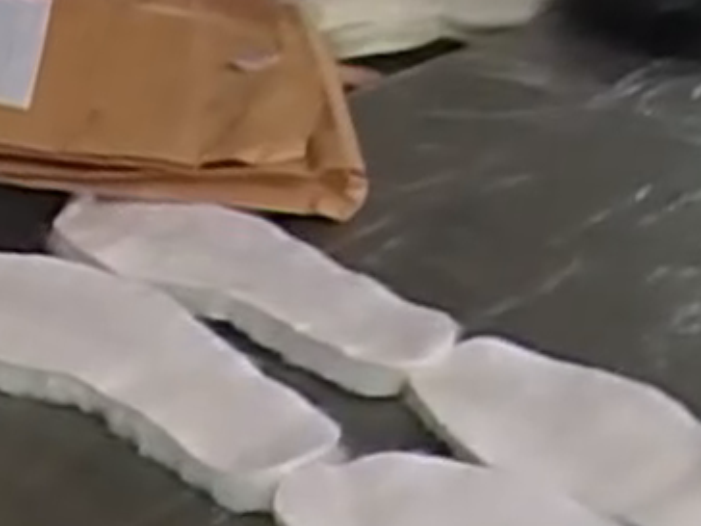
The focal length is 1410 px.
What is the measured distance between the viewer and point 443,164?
0.896m

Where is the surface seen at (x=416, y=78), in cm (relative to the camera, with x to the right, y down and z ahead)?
(4.9, -13.7, 105.0)

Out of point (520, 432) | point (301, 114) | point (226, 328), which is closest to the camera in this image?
point (520, 432)

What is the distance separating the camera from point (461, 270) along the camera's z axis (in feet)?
2.535

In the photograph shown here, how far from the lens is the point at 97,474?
61.1cm

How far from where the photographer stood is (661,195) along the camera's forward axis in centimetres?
85.1

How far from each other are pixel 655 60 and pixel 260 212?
0.368 metres

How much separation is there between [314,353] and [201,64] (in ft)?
1.033

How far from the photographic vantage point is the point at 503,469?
58.5 cm

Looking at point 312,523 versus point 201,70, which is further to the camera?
point 201,70

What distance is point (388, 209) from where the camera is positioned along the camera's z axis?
846mm

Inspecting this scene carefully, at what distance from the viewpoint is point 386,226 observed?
822mm

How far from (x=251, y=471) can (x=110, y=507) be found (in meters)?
0.063

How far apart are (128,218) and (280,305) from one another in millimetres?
147

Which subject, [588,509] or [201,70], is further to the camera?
[201,70]

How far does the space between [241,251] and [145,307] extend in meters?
0.070

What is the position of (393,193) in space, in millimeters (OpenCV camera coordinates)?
(26, -42, 869)

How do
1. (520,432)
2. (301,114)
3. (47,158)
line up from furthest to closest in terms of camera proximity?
(301,114)
(47,158)
(520,432)

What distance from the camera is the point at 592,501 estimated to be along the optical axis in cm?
56.8

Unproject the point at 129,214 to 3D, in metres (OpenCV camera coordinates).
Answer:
(-0.127, -0.028, 0.808)

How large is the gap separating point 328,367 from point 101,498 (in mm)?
131

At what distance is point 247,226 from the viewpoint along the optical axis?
795 millimetres
